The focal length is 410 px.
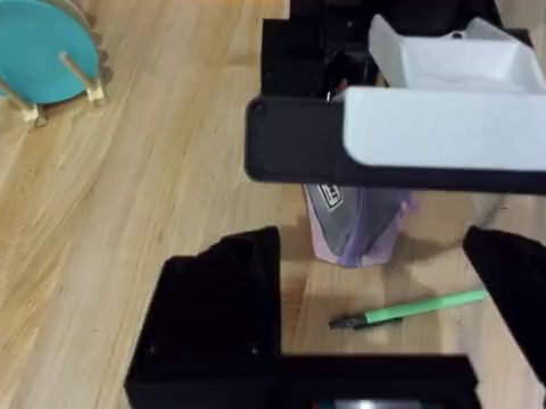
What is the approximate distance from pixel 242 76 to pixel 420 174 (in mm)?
349

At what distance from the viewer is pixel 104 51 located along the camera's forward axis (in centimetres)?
46.8

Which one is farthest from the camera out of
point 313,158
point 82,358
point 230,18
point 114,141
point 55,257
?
point 230,18

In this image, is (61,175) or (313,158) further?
(61,175)

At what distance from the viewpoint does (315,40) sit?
0.26 meters

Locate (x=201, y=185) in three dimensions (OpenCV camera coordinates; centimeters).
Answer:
(-7.1, -1.9, 41.5)

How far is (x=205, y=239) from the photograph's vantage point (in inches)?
15.70

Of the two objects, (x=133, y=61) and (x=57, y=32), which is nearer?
(x=57, y=32)

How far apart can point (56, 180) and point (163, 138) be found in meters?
0.12

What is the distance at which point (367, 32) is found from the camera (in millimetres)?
238

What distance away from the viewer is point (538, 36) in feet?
1.46

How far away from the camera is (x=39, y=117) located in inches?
17.05

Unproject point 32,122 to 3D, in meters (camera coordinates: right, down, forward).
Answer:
(-0.248, -0.085, 0.432)

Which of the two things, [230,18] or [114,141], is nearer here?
[114,141]

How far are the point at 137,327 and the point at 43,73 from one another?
0.26m

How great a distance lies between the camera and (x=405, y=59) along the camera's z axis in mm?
162

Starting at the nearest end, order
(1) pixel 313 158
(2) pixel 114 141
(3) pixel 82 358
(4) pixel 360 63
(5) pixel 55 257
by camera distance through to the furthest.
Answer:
1. (1) pixel 313 158
2. (4) pixel 360 63
3. (3) pixel 82 358
4. (5) pixel 55 257
5. (2) pixel 114 141

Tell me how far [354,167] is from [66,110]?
0.41 metres

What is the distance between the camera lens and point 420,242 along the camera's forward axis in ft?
1.27

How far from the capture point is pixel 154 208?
0.41m

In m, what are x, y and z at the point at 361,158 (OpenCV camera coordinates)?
(0.028, -0.015, 0.132)

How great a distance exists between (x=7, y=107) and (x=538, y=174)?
501 mm

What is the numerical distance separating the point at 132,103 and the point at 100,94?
3.2cm
